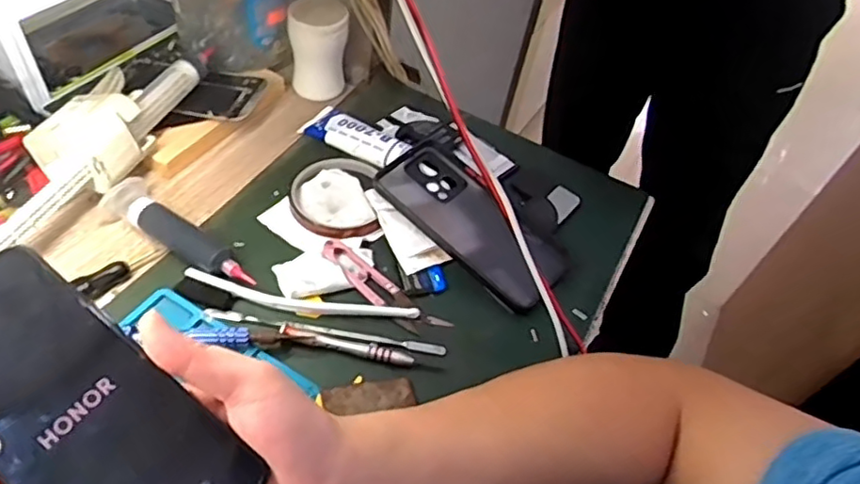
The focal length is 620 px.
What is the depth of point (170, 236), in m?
0.450
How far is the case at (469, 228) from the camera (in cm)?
50.7
